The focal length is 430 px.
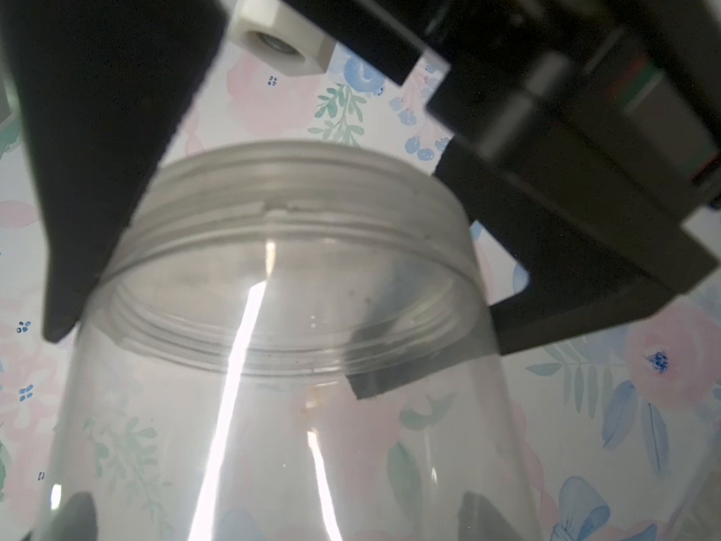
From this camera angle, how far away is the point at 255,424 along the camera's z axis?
0.065 meters

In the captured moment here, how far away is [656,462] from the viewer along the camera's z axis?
1.996 feet

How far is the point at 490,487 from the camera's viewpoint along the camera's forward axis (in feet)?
0.256

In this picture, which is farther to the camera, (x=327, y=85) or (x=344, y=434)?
(x=327, y=85)

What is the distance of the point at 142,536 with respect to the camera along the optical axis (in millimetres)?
59

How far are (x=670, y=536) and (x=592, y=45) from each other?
66.7 cm

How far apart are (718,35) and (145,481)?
0.303 ft

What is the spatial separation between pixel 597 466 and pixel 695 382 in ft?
0.580

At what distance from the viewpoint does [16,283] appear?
1.540ft

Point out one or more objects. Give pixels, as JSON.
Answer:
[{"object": "jar", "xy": [281, 419]}]

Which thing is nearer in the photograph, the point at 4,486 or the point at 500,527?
the point at 500,527

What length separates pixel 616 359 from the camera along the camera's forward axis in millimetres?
627

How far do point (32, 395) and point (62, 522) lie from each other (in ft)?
1.729

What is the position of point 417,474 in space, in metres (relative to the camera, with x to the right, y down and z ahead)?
(0.008, 0.031, 0.072)

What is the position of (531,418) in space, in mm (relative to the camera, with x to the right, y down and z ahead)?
(205, 173, 584)

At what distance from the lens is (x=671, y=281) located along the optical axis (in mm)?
89

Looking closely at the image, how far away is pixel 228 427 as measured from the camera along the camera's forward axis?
0.064 m

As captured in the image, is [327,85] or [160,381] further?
[327,85]
